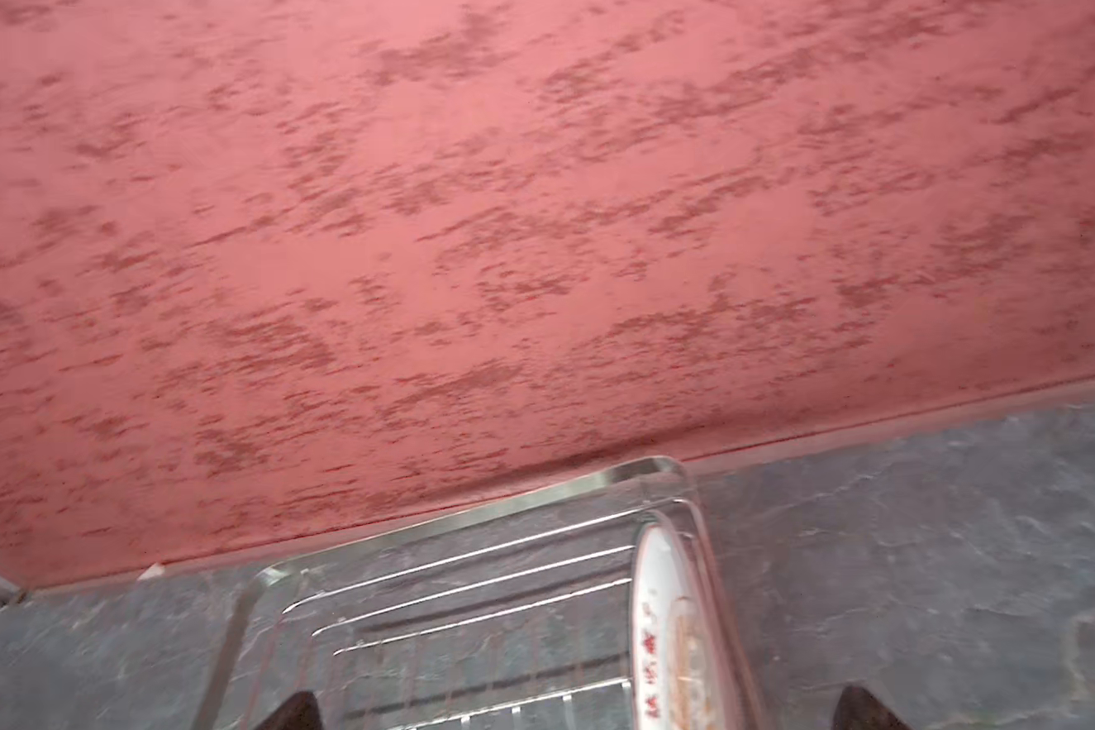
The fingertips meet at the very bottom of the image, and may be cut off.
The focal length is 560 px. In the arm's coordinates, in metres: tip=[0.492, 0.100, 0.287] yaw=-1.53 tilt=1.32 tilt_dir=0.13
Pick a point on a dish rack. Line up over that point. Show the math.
Dish rack: pixel (454, 631)
Going straight down, the gripper lands: below the image
Gap right in the image ≈ -0.183 m
Gap up in the image ≈ 0.180 m
Image right, in the arm's axes = (cos(yaw), sin(yaw)) = (cos(-1.53), sin(-1.53)) = (0.041, -0.999)
Image up, in the arm's axes = (-sin(yaw), cos(yaw)) = (0.999, 0.041)
Move = gap right × image right + gap up × image up = -0.183 × (0.041, -0.999) + 0.180 × (0.999, 0.041) = (0.172, 0.190) m
Goal = tip + move = (0.492, 0.100) + (0.172, 0.190) = (0.664, 0.290) m
Distance to move = √(0.172² + 0.190²) = 0.256 m
Lined up to begin with (within 0.02 m)? 0.256 ≥ 0.02, so no
